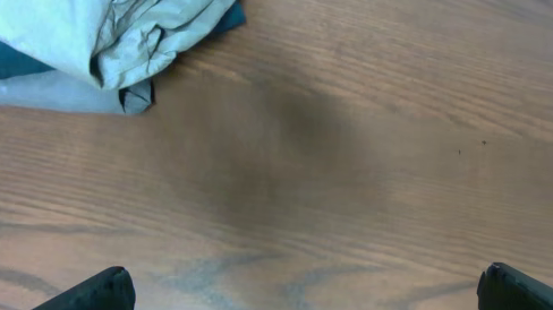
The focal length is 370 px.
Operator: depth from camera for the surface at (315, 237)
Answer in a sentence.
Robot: The surface at (315, 237) sits 0.375 m from the camera.
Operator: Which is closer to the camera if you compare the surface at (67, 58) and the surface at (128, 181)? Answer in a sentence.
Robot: In the depth comparison of the surface at (67, 58) and the surface at (128, 181), the closer one is the surface at (67, 58).
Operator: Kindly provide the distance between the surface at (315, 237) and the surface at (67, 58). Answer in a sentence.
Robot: The surface at (315, 237) and the surface at (67, 58) sit about 0.269 m from each other.
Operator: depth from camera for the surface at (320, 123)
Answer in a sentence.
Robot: The distance from the camera to the surface at (320, 123) is 0.418 m.
